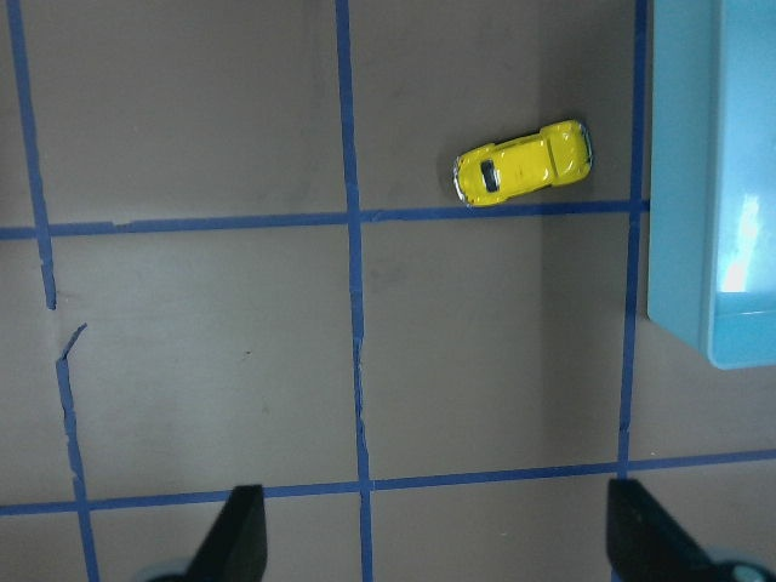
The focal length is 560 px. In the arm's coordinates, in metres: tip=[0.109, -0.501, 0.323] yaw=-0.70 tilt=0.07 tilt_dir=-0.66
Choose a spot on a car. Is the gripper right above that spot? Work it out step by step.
Car: pixel (497, 172)
Spot straight below the gripper: (377, 318)
Gap right in the image ≈ 0.095 m
Gap up in the image ≈ 0.118 m
Image right, in the arm's axes = (cos(yaw), sin(yaw)) = (cos(-0.70), sin(-0.70)) = (0.765, -0.644)
Image up, in the arm's axes = (-sin(yaw), cos(yaw)) = (0.644, 0.765)
Move = gap right × image right + gap up × image up = 0.095 × (0.765, -0.644) + 0.118 × (0.644, 0.765) = (0.149, 0.029) m
New position = tip + move = (0.109, -0.501) + (0.149, 0.029) = (0.258, -0.472) m
Distance to move = √(0.149² + 0.029²) = 0.152 m
Lined up (within 0.02 m)? 0.152 ≥ 0.02, so no
